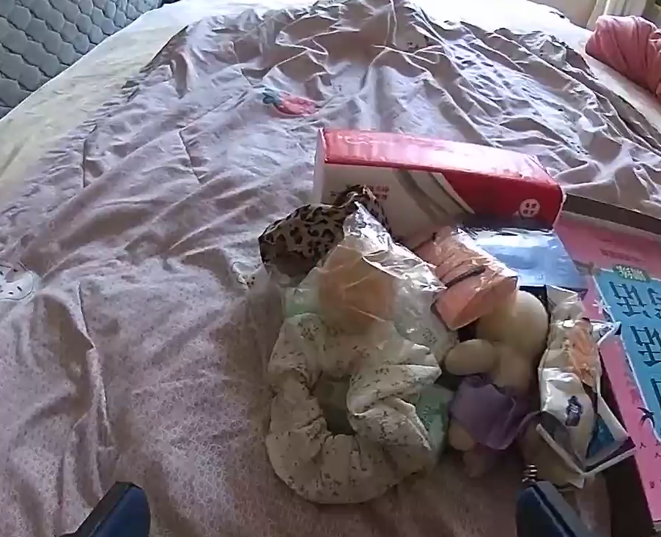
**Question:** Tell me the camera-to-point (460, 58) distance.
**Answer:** 72.6 cm

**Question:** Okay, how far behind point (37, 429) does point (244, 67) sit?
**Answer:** 38.5 cm

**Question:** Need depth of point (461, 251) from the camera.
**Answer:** 25.5 cm

